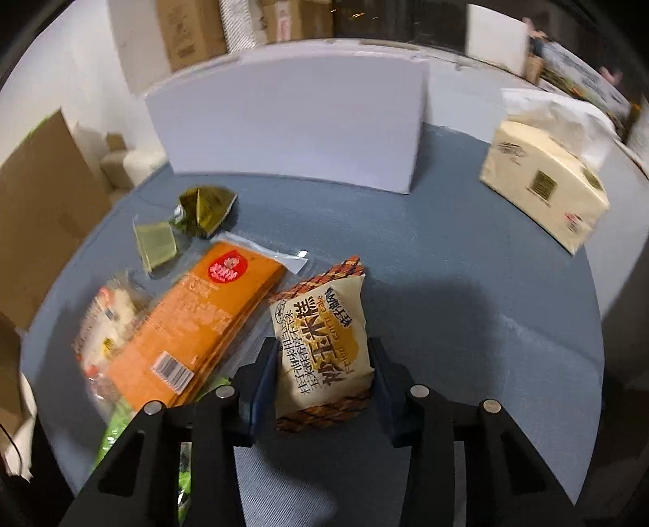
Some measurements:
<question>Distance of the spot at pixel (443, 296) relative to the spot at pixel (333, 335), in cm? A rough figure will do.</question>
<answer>8</answer>
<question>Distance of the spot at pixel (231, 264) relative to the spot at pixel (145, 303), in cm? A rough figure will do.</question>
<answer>7</answer>
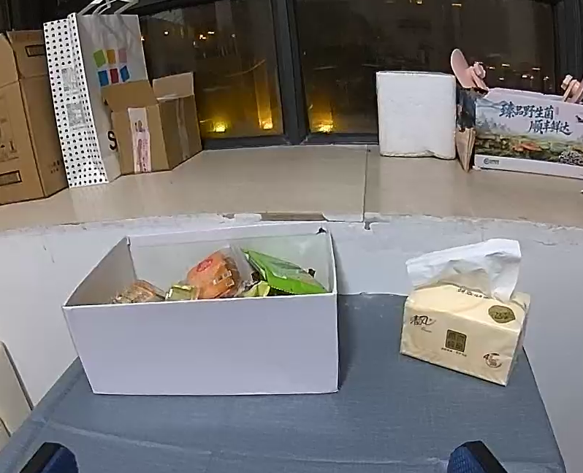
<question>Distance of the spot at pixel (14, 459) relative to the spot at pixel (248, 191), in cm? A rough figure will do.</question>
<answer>52</answer>
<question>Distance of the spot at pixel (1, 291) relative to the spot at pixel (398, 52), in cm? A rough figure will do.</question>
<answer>104</answer>
